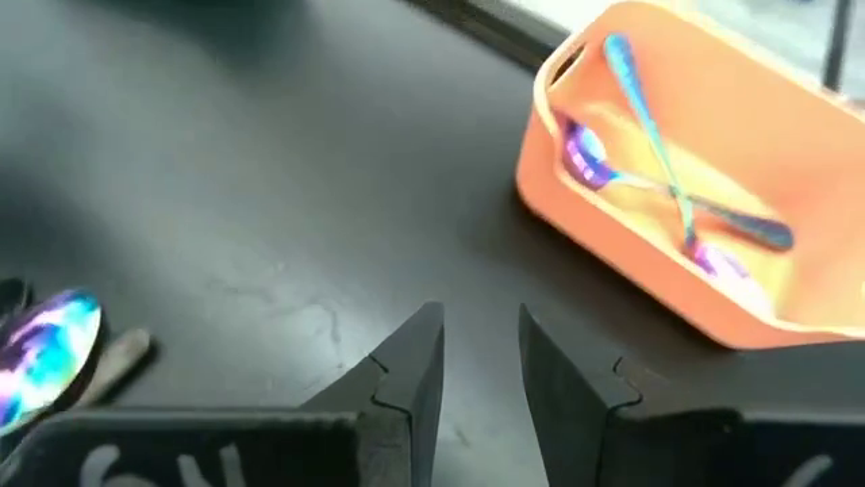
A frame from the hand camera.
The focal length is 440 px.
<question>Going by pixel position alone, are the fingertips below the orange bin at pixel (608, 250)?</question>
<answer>yes</answer>
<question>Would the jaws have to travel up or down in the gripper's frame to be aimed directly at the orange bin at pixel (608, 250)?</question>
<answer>down</answer>
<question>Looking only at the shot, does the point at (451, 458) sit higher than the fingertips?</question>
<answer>no</answer>
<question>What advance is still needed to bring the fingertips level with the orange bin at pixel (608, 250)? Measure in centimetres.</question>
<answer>13.7</answer>
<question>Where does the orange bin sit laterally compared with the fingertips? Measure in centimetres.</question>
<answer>right by 8.5</answer>
